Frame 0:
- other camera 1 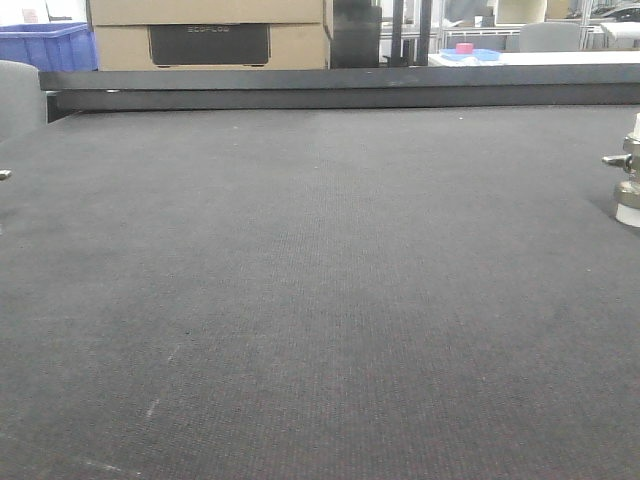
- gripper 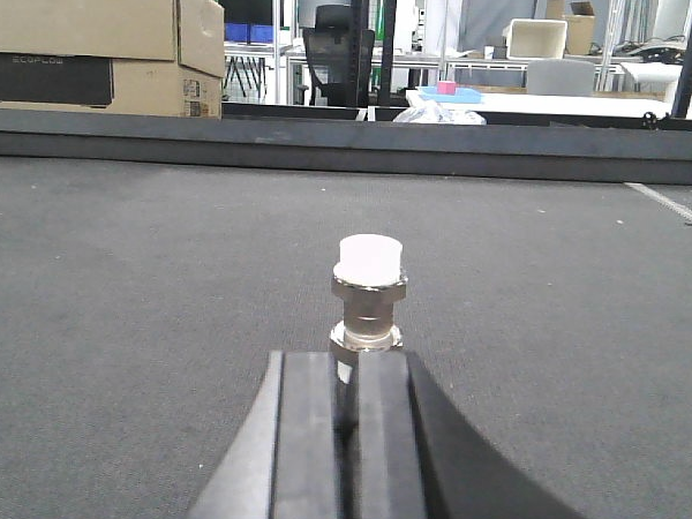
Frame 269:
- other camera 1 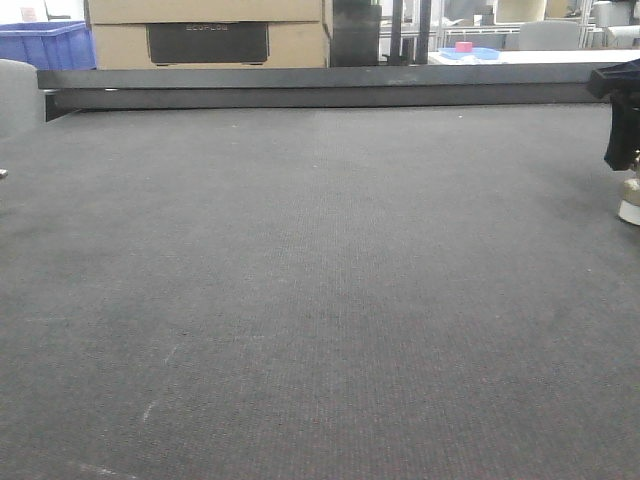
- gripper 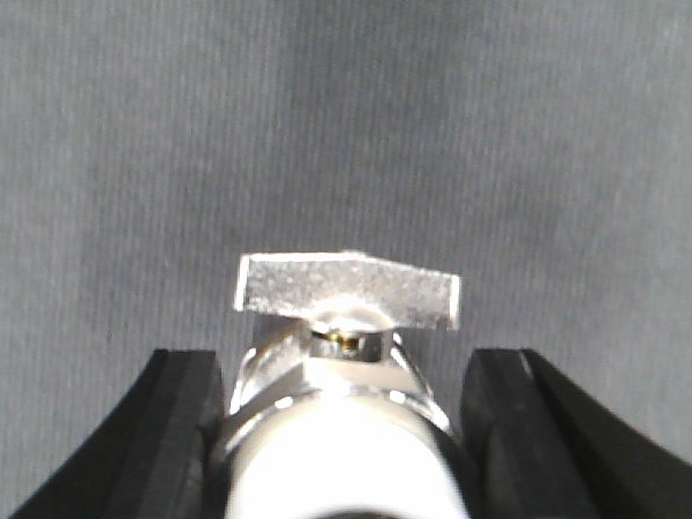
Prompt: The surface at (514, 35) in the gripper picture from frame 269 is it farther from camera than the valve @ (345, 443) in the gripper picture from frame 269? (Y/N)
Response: Y.

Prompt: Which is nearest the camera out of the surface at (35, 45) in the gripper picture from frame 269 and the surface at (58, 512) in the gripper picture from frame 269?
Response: The surface at (58, 512) in the gripper picture from frame 269.

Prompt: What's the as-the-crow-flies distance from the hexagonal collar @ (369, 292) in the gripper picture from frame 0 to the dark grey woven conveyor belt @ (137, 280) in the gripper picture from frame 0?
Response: Roughly 286 millimeters.

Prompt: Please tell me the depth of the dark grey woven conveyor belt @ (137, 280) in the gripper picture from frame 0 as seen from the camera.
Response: Roughly 539 millimeters.

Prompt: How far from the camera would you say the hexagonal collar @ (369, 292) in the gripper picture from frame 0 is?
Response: Roughly 344 millimeters.

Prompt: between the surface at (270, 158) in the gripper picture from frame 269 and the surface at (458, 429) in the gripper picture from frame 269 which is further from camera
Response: The surface at (270, 158) in the gripper picture from frame 269.

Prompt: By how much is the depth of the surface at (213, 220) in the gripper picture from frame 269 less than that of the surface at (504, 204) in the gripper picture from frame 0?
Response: 603 millimeters.

